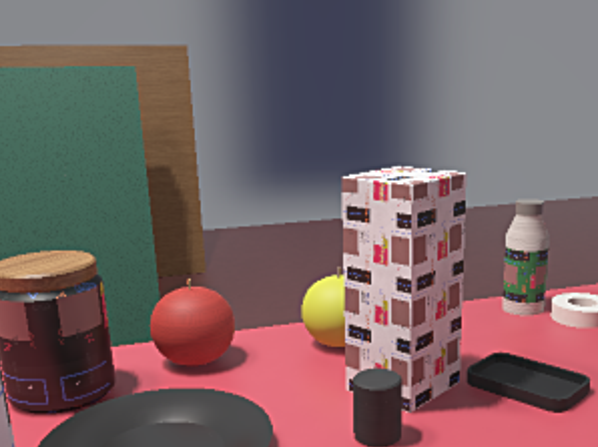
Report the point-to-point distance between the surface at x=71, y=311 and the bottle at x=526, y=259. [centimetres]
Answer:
47.5 cm.
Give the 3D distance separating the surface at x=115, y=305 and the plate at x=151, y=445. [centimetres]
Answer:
227.8 cm.
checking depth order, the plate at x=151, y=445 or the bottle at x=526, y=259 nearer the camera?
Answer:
The plate.
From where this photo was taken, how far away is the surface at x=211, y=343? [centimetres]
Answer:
64.7 cm.
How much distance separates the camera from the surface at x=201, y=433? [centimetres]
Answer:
53.4 cm.
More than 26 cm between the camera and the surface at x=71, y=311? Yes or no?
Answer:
Yes.
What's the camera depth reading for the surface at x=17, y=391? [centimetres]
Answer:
58.5 cm.
